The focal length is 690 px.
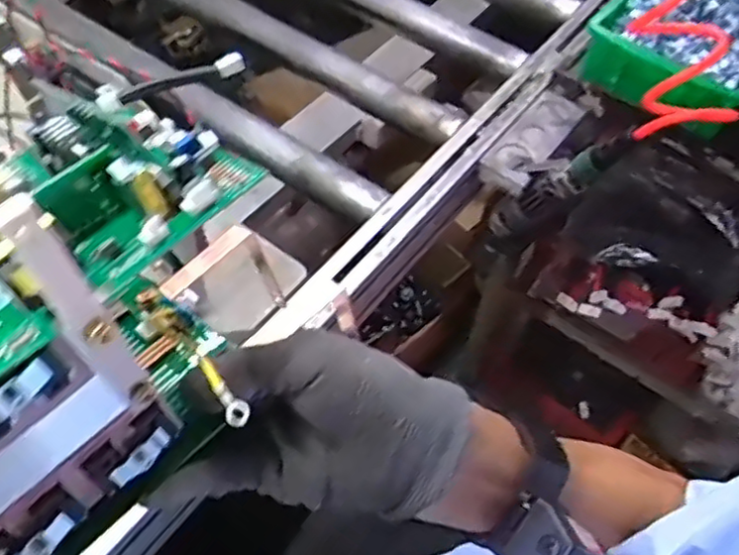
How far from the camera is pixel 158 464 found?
11.30 inches

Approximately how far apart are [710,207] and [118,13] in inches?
67.32

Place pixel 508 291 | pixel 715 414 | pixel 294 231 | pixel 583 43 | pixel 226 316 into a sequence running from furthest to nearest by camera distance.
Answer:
1. pixel 294 231
2. pixel 508 291
3. pixel 715 414
4. pixel 583 43
5. pixel 226 316

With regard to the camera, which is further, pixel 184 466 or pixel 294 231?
pixel 294 231

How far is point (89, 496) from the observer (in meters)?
0.276

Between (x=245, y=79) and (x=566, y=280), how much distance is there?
0.857 metres

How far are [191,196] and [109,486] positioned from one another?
12.3 centimetres

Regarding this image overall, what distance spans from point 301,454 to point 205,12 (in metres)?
0.813

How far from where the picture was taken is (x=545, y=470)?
368 millimetres

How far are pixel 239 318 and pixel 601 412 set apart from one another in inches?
32.64

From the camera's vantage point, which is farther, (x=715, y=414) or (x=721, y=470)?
(x=721, y=470)

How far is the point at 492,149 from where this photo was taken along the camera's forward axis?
77.1 cm

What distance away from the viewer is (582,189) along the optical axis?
2.338 ft

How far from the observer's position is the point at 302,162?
2.437 ft

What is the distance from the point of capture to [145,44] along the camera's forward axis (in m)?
2.105

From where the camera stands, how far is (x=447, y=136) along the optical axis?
809mm

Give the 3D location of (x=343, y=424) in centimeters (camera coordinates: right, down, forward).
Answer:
(-1.2, 6.5, 30.5)

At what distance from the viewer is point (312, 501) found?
12.69 inches

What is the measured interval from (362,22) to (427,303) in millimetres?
622

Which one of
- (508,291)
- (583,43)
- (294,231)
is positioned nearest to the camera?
(583,43)

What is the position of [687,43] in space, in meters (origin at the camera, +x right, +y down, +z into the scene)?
(0.347, -0.256, 0.753)

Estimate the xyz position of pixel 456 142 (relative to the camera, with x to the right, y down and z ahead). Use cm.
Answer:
(9.7, -15.1, 77.1)

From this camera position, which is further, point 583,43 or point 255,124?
point 583,43
